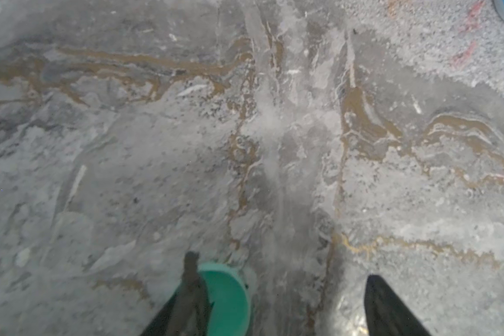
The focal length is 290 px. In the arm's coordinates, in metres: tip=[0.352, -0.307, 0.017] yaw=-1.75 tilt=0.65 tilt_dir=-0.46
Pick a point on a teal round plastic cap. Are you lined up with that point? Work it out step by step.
Teal round plastic cap: pixel (227, 311)
Spot straight below the gripper: (282, 286)
Gap right in the picture ≈ -0.019 m
Gap up in the picture ≈ -0.003 m
Picture right, in the arm's axes = (cos(yaw), sin(yaw)) = (cos(-1.75), sin(-1.75)) = (-0.178, -0.984)
Picture up, in the arm's axes = (-sin(yaw), cos(yaw)) = (0.984, -0.178)
Move = gap right × picture right + gap up × picture up = -0.019 × (-0.178, -0.984) + (-0.003) × (0.984, -0.178) = (0.000, 0.019) m
New position = tip + move = (0.352, -0.307) + (0.000, 0.019) = (0.352, -0.288) m
Length of the move = √(0.000² + 0.019²) = 0.019 m
Lined up (within 0.02 m)? 0.019 < 0.02, so yes
